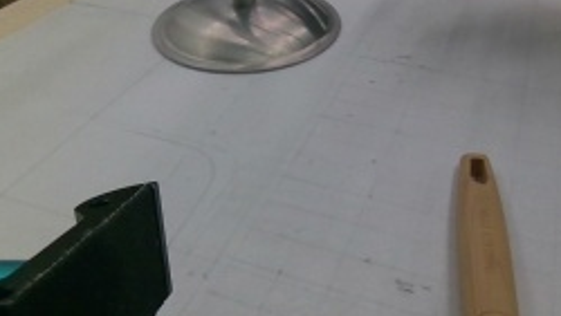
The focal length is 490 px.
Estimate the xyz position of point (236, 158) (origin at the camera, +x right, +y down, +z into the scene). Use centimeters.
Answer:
(-2.4, 0.0, 28.2)

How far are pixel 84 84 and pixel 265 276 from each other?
0.21 metres

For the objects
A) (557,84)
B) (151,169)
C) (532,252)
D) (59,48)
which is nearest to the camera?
(532,252)

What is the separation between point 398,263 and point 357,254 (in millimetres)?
19

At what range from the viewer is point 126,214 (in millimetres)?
82

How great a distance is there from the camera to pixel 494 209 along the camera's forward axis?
8.57 inches

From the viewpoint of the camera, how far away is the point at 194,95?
33.3cm

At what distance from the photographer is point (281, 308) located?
0.21 m

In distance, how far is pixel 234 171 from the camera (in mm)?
274

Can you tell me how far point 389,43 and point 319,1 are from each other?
0.09 m

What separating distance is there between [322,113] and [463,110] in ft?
0.30

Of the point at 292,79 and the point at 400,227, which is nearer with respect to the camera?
the point at 400,227

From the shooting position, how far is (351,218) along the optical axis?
0.791 ft

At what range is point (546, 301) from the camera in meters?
0.20

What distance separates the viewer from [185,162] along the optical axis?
11.09 inches

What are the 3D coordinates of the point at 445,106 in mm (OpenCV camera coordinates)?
(107, -34, 308)

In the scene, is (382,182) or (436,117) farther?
(436,117)
